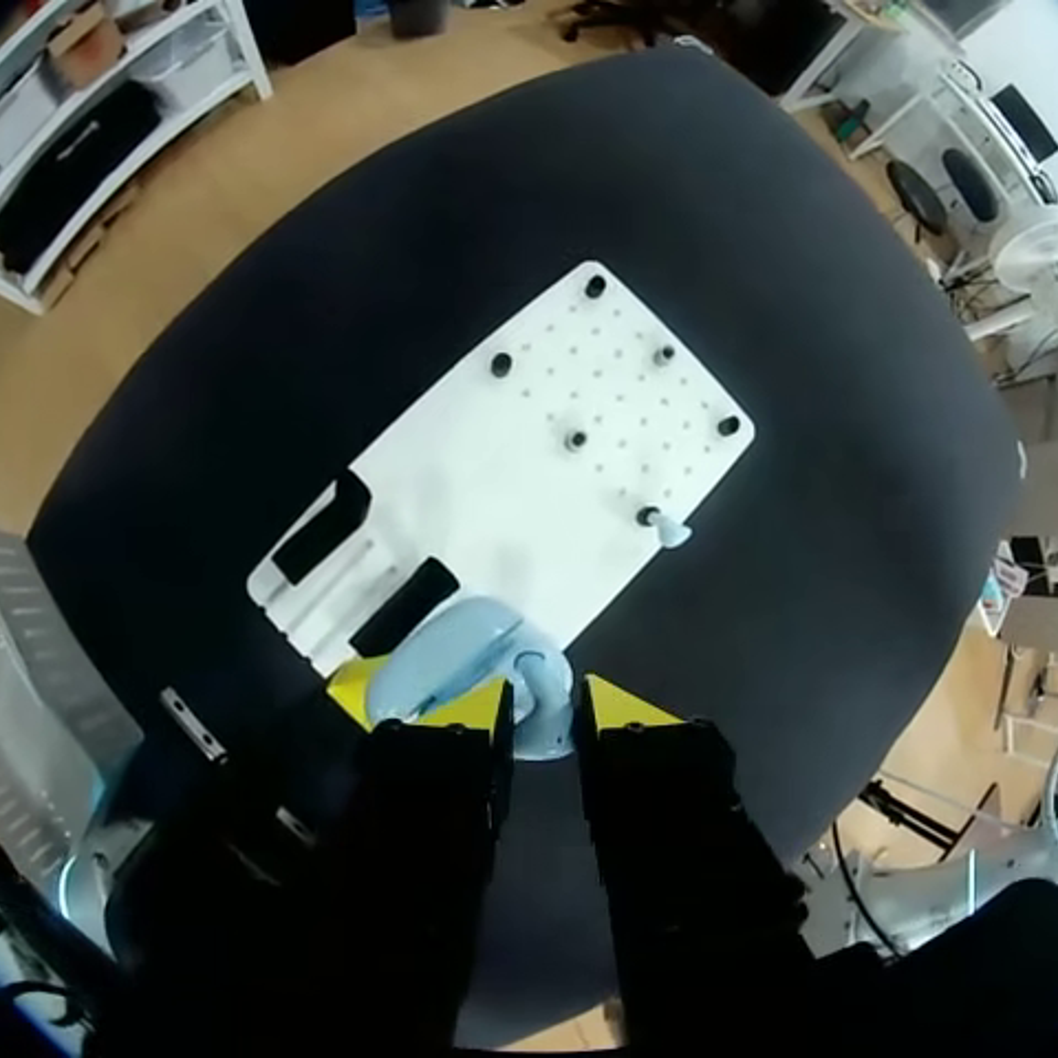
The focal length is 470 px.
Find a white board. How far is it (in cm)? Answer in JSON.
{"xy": [479, 486], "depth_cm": 25.3}
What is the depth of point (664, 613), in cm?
27.5
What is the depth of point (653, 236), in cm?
28.8
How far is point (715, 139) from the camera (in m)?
0.310
